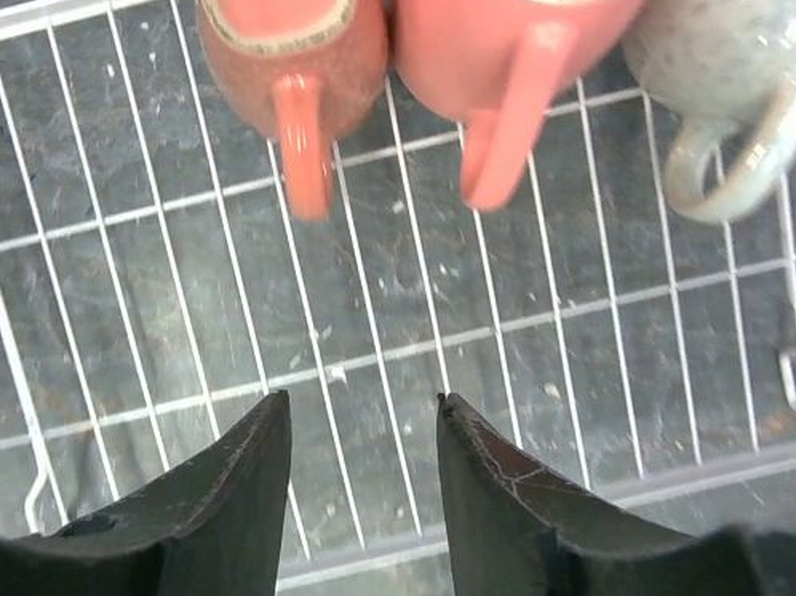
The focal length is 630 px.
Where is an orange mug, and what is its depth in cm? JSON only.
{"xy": [294, 39], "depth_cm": 16.9}
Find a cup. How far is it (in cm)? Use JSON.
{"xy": [763, 45], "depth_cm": 19.4}
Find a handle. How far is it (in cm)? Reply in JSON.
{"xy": [501, 138], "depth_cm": 19.2}
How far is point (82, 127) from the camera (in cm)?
30.0
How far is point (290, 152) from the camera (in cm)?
19.6
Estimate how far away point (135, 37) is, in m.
0.294
